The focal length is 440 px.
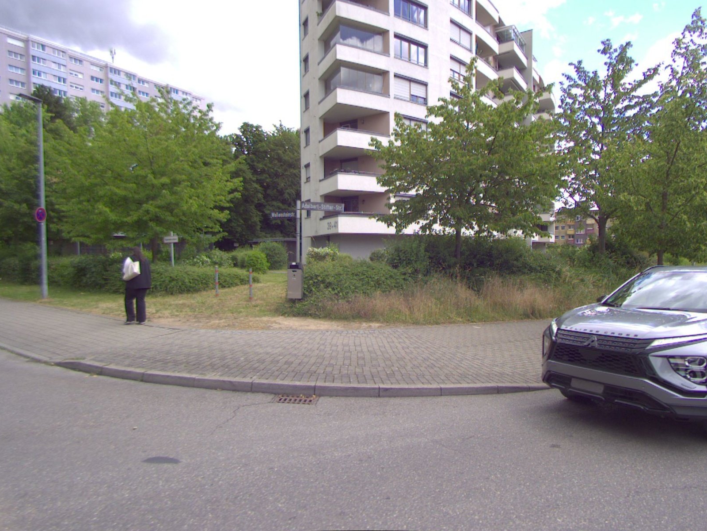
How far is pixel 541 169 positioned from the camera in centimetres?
1163

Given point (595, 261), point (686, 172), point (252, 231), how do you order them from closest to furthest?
1. point (686, 172)
2. point (595, 261)
3. point (252, 231)

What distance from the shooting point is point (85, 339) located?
8157 mm

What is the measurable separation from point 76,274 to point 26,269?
5.35m

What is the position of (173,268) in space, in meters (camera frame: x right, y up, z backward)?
(-5.92, -0.10, -14.59)

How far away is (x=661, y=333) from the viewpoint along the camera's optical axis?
4.17 meters

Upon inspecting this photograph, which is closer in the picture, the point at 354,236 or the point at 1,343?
the point at 1,343

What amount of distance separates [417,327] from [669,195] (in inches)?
249

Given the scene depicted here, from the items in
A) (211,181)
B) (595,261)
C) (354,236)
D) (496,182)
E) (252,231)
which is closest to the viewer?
(496,182)

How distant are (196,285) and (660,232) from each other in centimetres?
1311

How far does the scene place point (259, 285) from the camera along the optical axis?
15.2 metres

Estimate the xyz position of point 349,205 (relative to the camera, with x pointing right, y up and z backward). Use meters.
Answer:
(-0.28, 4.33, -33.19)

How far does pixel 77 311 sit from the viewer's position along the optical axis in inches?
443

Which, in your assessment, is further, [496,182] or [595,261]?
[595,261]

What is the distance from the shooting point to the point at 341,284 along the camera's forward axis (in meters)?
10.8

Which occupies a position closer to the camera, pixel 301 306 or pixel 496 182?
pixel 301 306

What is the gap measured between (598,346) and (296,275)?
23.1 feet

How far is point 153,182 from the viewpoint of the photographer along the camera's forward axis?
1464cm

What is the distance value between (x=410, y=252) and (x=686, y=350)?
853cm

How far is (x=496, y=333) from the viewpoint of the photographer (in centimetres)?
895

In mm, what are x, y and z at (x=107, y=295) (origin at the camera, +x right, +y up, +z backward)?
(-7508, -897, -13561)

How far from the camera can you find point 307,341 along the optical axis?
751cm

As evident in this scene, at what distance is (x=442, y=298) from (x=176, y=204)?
29.6 feet
